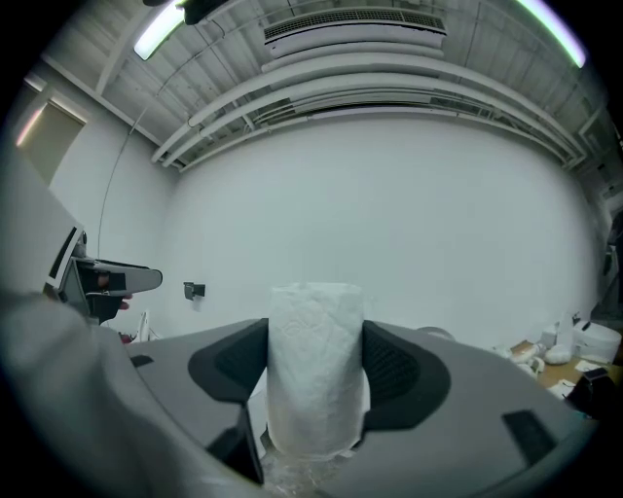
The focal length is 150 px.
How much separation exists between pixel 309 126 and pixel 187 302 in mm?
1925

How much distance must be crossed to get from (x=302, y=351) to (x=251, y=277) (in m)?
0.934

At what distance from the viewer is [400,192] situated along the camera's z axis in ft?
2.549

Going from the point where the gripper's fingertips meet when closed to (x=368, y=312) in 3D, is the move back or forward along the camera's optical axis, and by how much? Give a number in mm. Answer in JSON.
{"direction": "forward", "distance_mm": 582}

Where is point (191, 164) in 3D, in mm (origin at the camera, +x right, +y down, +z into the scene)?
(-1592, -1084, 1443)

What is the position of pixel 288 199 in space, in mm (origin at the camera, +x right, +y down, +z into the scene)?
(-166, -325, 964)

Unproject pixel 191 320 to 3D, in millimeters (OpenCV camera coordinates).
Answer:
(-1066, 639, 991)

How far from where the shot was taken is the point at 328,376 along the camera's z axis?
68mm

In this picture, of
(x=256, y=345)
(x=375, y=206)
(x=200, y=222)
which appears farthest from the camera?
(x=200, y=222)

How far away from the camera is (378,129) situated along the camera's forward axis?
91.9 centimetres

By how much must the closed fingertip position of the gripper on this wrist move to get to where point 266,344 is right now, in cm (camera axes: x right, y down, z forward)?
(-2.3, 1.0, -2.4)

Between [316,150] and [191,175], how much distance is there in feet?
5.590

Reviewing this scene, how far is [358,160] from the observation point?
896 millimetres

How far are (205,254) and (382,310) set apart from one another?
52.76 inches

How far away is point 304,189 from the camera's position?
0.951 meters

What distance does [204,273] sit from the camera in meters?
1.037

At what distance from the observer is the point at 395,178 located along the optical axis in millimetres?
803

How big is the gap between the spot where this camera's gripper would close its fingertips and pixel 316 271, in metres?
0.702

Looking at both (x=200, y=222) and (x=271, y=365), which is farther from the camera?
(x=200, y=222)

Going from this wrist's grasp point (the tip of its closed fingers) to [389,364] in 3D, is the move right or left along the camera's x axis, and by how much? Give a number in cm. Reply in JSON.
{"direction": "right", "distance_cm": 4.4}

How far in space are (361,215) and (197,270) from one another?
1.360 metres

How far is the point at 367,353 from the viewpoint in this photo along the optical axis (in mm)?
75

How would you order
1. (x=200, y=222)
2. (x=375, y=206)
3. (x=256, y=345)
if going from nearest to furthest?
(x=256, y=345) → (x=375, y=206) → (x=200, y=222)

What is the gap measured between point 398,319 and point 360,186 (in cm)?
78.7

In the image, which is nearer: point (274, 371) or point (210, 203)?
point (274, 371)

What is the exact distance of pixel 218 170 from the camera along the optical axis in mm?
1304
